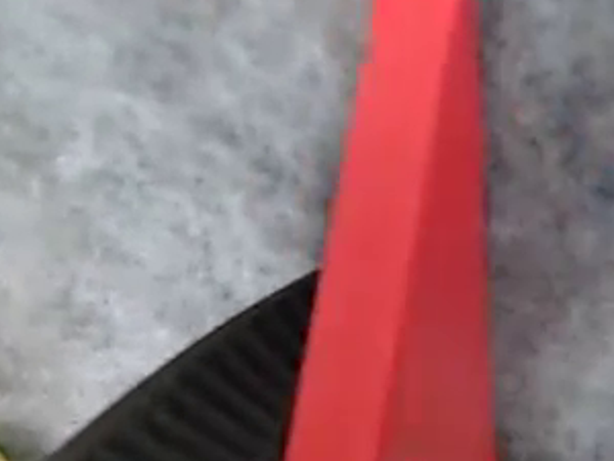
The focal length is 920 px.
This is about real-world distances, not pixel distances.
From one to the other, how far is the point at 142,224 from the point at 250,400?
0.028m

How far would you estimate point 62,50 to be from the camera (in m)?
0.104

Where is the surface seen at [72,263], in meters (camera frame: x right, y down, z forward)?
(-0.028, 0.004, 0.119)

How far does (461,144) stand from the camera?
9.7cm

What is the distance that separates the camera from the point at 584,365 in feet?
0.384

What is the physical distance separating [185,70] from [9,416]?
0.190ft

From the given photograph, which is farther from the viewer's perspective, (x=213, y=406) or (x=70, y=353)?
(x=70, y=353)

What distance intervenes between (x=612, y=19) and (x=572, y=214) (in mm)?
24

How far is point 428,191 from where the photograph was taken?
9.1 centimetres

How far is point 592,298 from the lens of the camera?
0.366 ft

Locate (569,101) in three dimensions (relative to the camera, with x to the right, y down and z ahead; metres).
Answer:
(0.029, -0.014, 0.098)

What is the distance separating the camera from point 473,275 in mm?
108

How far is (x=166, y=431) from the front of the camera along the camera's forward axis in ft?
0.310

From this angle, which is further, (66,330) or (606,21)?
(66,330)

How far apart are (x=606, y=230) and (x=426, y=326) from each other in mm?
27

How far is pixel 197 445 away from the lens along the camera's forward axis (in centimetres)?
9.3

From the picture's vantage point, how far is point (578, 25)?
94mm

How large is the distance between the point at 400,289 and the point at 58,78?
0.046 meters

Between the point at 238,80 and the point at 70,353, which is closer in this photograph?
the point at 238,80

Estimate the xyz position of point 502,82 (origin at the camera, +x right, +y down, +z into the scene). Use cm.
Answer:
(2.1, -1.6, 9.8)
